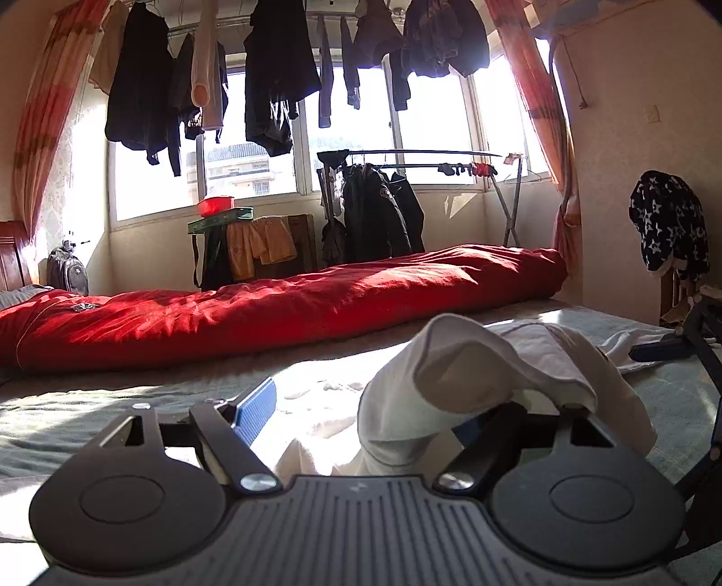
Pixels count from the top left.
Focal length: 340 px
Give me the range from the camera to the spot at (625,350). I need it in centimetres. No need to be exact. Somewhere near 42 centimetres.
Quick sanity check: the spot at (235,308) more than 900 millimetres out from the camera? no
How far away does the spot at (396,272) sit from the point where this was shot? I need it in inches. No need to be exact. Approximately 34 inches.
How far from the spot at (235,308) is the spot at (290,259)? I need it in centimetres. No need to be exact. Around 114 centimetres, point to point.
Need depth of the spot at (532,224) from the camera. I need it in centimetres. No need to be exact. About 221 centimetres.
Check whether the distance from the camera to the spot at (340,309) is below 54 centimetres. no
